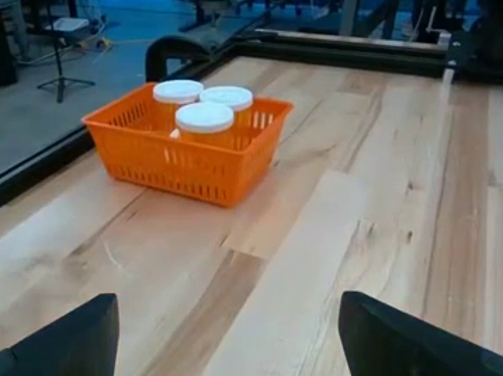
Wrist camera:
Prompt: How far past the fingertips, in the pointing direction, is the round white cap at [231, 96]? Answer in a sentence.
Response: Counting only the direction the gripper points, the round white cap at [231, 96] is ahead of the jaw tips by 30.6 cm.

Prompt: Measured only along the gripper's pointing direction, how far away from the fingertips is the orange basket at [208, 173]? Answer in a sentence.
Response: The forward distance from the fingertips along the approach axis to the orange basket at [208, 173] is 24.7 cm.

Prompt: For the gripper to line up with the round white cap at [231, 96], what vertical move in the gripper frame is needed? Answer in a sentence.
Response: According to the wrist camera, the round white cap at [231, 96] sits relative to the claw's center line at 3.5 cm up.

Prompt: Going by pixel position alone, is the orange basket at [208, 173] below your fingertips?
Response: No.

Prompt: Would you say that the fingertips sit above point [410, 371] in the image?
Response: Yes.

